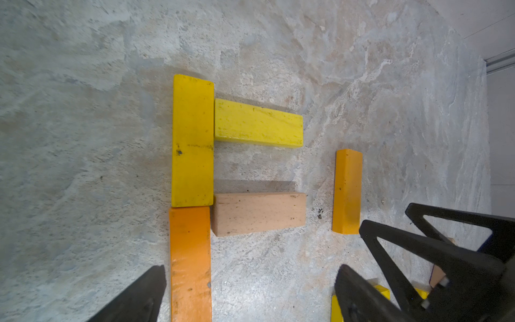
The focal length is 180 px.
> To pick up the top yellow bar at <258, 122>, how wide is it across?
3.0 cm.
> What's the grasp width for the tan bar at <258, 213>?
3.0 cm.
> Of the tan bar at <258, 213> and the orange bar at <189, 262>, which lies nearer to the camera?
The orange bar.
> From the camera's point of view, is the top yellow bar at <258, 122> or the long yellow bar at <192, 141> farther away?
The top yellow bar.
